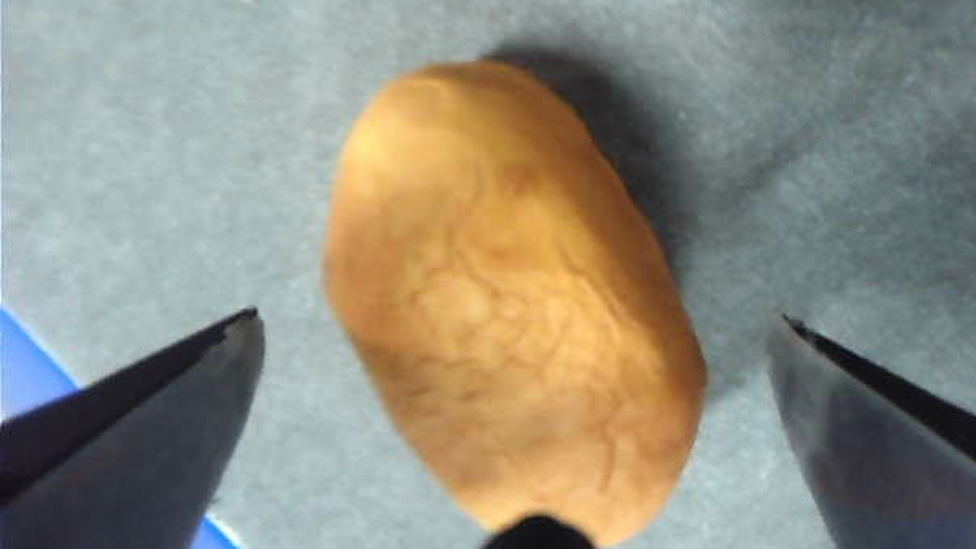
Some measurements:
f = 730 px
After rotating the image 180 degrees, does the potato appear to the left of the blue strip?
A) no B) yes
B

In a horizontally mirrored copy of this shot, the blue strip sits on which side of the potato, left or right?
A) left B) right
B

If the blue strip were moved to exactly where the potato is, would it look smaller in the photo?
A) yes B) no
B

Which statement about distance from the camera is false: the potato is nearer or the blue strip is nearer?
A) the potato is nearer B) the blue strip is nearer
B

